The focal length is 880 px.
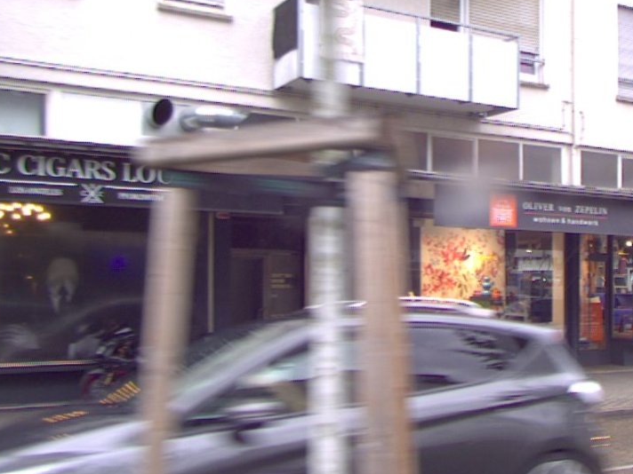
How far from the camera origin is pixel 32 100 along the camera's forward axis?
12.6 metres

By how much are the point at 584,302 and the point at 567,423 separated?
43.0ft

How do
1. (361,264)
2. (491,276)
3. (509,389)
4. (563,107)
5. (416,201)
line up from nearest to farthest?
(361,264) → (509,389) → (416,201) → (563,107) → (491,276)

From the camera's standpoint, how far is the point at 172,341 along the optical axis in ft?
7.92

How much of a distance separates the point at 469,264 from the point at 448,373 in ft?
41.5

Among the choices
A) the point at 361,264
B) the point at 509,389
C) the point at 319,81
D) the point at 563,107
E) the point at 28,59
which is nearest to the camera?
the point at 361,264

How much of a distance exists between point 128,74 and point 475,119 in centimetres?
603

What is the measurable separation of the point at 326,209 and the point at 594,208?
1230 cm

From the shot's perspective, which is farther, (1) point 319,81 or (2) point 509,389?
(2) point 509,389

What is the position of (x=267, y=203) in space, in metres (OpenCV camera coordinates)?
(-0.59, -0.40, 11.39)

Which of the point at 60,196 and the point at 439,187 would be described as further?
the point at 439,187

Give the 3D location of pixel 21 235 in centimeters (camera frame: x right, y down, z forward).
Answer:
(-388, 0, 1232)

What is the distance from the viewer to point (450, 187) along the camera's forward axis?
12.6m

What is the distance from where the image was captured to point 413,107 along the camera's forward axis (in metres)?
15.1

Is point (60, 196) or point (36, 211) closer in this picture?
point (60, 196)

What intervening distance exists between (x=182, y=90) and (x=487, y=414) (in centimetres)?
945

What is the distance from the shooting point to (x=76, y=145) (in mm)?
10287

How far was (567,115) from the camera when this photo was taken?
1649 cm

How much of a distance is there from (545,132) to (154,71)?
735cm

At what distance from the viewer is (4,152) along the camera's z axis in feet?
33.0

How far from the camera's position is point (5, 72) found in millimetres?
12293

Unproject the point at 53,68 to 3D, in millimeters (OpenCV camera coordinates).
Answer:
(-3489, -2177, 12507)

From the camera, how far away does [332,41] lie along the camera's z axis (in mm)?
2405
